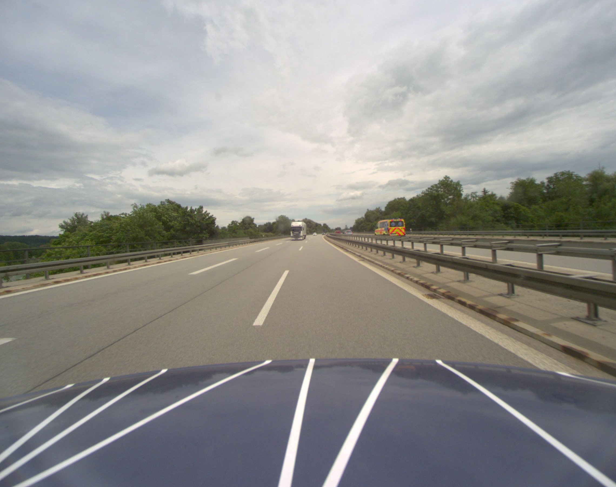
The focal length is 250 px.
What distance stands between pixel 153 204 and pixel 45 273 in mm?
49351

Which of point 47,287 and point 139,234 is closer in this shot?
point 47,287

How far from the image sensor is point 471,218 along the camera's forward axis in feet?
143

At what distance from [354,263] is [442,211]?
199 feet

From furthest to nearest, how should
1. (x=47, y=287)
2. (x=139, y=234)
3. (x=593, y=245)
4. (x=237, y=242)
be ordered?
(x=139, y=234), (x=237, y=242), (x=593, y=245), (x=47, y=287)

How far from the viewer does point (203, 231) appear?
4901 centimetres

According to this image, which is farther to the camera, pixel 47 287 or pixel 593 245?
pixel 593 245

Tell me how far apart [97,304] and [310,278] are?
19.7 feet

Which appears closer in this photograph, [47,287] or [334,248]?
[47,287]

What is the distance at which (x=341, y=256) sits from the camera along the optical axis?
16.2 metres

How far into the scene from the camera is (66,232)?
74.9 metres

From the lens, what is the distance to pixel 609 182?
65764 millimetres

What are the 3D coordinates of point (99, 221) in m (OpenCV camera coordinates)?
(-52.97, -5.61, 63.37)

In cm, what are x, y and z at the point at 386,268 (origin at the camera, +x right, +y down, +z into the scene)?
(317, 101, 985)

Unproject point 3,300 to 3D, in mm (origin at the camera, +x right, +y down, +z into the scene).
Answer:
(-8292, 1551, 6931)

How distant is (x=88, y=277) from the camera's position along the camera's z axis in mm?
10122

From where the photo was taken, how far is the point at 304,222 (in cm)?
5412

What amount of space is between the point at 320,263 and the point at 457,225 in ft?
136

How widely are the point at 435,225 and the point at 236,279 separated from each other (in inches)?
2624

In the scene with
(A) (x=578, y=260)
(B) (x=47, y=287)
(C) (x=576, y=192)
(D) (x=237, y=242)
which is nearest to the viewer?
(A) (x=578, y=260)

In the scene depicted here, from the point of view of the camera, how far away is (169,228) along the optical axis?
54746 millimetres

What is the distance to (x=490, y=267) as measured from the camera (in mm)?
6852

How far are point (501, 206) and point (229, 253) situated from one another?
6426 cm
